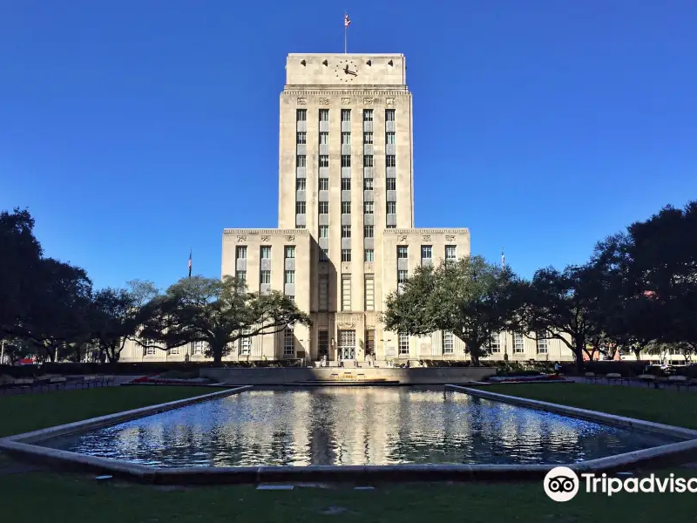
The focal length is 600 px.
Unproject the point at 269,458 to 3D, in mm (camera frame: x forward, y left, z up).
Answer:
(11638, 1519, -3784)

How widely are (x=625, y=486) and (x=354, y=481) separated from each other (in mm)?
4055

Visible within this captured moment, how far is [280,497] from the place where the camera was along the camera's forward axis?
27.3 feet

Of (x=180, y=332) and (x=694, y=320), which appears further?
(x=180, y=332)

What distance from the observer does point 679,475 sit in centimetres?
979

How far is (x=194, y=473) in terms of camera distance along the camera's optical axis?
945 cm

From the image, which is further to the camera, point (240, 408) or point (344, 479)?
point (240, 408)

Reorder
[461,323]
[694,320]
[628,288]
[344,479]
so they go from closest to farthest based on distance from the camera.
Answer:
[344,479] → [694,320] → [628,288] → [461,323]

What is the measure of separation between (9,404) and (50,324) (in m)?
19.3

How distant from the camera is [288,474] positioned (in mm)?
9545

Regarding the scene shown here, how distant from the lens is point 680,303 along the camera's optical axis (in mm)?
36999

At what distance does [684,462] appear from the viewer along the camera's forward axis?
36.0 feet

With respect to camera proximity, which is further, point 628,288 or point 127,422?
point 628,288

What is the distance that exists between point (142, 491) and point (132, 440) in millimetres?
6182

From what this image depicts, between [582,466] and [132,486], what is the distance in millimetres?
7044

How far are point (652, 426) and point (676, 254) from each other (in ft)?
84.4

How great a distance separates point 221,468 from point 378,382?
1323 inches

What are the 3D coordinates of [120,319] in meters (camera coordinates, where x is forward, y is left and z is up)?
(58.44, 22.03, -5.61)

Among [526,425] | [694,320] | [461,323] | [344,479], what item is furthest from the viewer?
[461,323]

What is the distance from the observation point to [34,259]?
39.9m

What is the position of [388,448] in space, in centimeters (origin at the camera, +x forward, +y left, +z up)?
(1285, -84, -397)

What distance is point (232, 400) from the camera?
92.6ft

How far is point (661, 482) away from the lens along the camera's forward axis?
366 inches
